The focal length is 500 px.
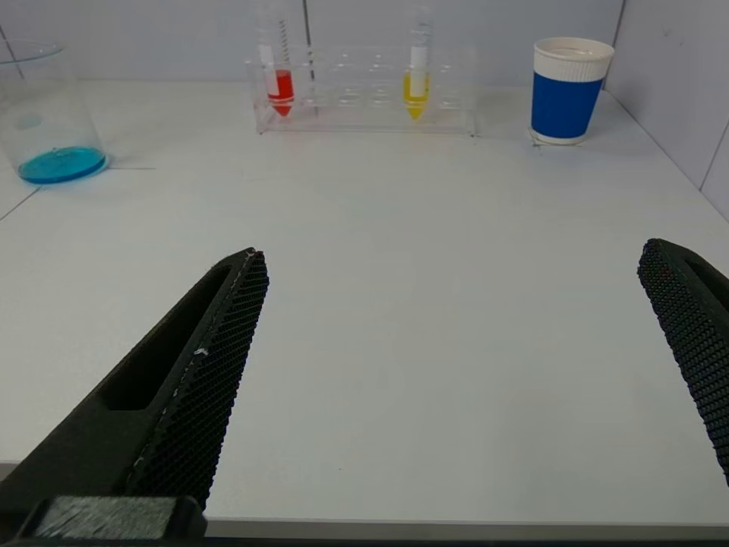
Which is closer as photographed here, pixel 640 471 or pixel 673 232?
pixel 640 471

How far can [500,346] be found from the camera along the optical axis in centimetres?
28.4

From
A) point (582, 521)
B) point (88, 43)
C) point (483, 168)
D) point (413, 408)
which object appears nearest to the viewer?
point (582, 521)

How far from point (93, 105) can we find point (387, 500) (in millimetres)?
614

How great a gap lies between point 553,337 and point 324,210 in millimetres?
214

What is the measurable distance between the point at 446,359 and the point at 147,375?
0.207 m

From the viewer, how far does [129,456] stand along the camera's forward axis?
2.84 inches

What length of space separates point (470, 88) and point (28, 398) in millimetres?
510

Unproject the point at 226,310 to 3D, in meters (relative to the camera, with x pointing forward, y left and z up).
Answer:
(0.104, 0.028, -0.008)

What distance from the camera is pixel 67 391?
0.910 ft

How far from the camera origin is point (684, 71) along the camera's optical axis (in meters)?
0.445

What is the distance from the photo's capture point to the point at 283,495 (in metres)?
0.221

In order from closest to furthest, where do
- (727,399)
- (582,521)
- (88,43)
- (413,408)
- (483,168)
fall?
(727,399) < (582,521) < (413,408) < (483,168) < (88,43)

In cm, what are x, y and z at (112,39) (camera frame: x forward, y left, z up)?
(68.2, 32.7, 30.5)

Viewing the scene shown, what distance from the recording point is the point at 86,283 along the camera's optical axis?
35.1cm

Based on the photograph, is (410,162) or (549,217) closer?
(549,217)

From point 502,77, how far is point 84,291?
0.558 meters

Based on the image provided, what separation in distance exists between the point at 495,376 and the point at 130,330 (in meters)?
0.218

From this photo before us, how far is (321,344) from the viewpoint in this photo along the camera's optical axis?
294 millimetres

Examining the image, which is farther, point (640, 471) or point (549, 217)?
point (549, 217)

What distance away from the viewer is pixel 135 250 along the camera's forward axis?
1.253 feet

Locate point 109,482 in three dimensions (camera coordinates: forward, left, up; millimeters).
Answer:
(69, 34, -28)

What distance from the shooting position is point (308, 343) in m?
0.295
